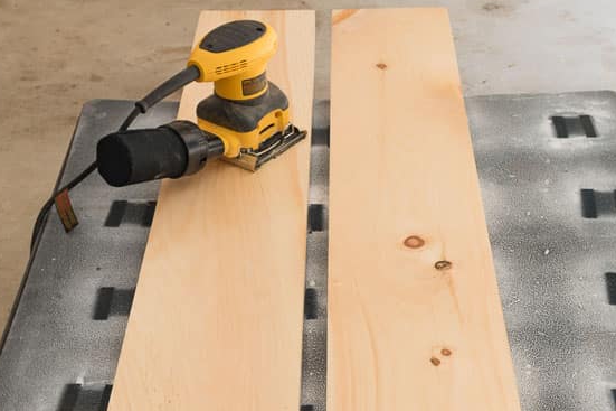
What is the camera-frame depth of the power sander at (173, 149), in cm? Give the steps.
Edges: (34, 225), (307, 132)
Physical span across the line of sight ≈ 37.6 cm
Span in pixels = √((307 - 34)² + (225 - 132)²) = 288 px
Focal length ≈ 950 px
Distance from the camera = focal length · physical span / span in pixels = 950 · 37.6 / 288 = 124.0 cm
